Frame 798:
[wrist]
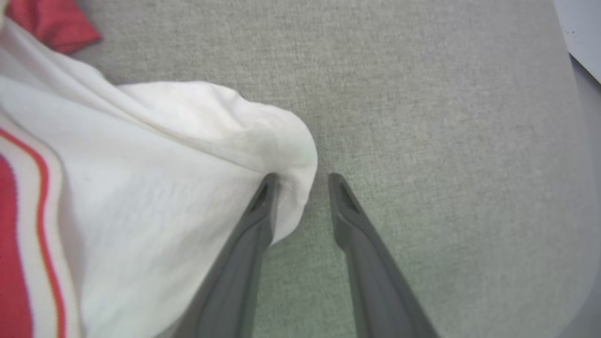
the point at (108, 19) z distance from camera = 0.089 metres
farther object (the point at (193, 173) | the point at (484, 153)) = the point at (484, 153)
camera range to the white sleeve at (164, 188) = 0.094 metres
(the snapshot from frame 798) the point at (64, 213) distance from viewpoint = 0.086 metres
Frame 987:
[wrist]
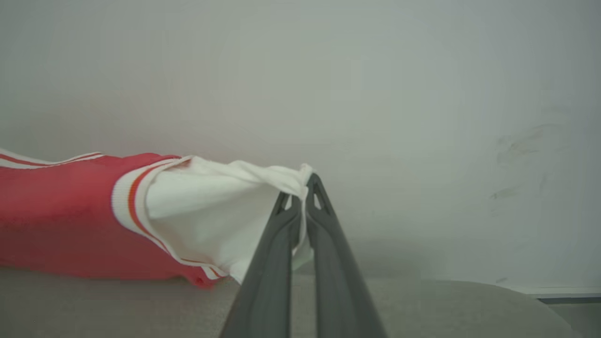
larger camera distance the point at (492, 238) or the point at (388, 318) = the point at (492, 238)
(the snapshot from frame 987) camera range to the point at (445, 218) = 0.393 metres
